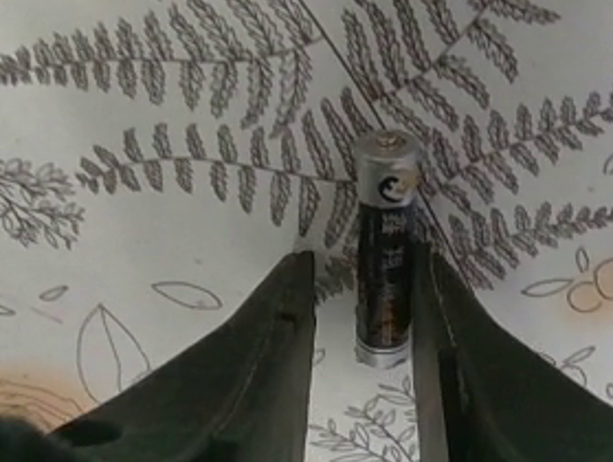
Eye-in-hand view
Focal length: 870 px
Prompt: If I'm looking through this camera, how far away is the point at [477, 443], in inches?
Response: Around 3.0 inches.

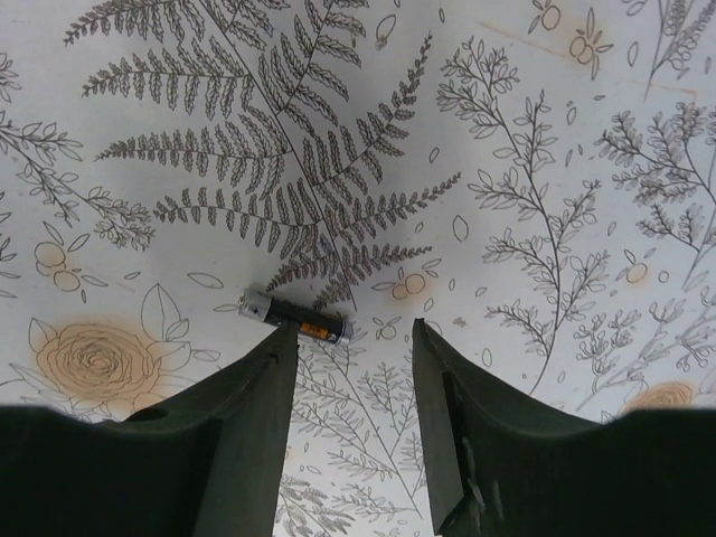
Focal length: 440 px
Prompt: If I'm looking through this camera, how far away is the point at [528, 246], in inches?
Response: Around 6.5 inches.

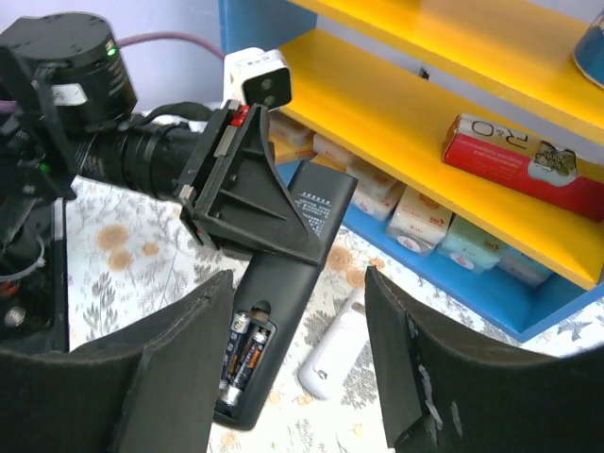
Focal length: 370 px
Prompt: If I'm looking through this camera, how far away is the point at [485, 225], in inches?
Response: Around 15.4 inches.

